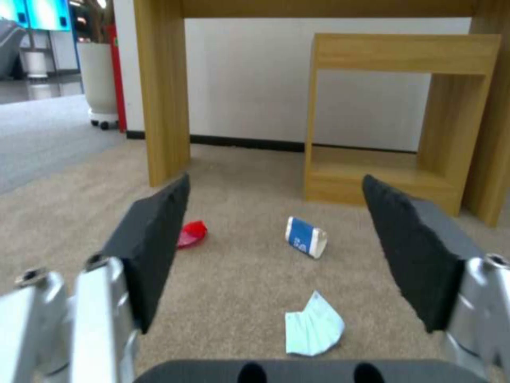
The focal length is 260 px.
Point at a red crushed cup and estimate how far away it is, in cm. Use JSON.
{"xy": [191, 233], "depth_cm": 78.4}
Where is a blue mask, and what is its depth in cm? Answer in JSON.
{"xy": [314, 328], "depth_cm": 52.4}
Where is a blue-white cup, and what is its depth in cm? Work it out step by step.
Position in the image: (306, 238)
Opposite edges: (286, 228), (325, 247)
Apparent span = sqrt((325 - 286)**2 + (247 - 228)**2) = 43 px
True span ~ 12.6 cm
Distance = focal length * true span / apparent span = 260 * 12.6 / 43 = 76.2 cm
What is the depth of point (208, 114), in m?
1.686
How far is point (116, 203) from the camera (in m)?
1.012
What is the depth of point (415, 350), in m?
0.513
